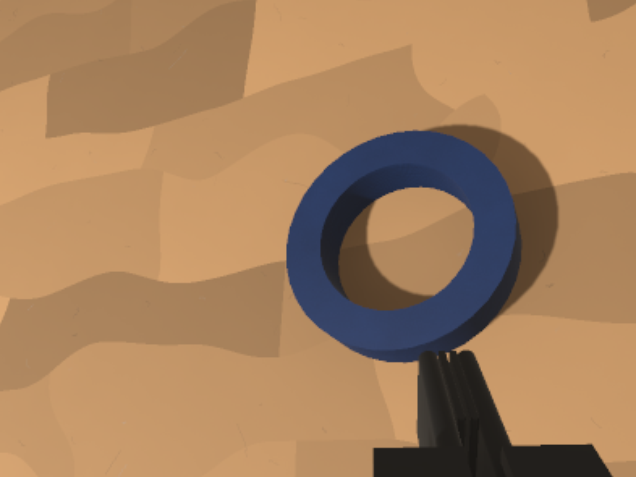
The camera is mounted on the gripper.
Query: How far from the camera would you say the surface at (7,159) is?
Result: 0.471 metres.
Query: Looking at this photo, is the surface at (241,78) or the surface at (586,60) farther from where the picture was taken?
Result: The surface at (241,78).
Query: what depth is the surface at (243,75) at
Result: 0.405 metres.
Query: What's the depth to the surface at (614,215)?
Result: 0.268 metres.
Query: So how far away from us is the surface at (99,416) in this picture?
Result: 0.341 metres.
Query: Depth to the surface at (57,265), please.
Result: 0.404 metres.
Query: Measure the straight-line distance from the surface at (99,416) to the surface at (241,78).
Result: 0.225 metres.
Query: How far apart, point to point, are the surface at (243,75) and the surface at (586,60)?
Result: 0.209 metres.
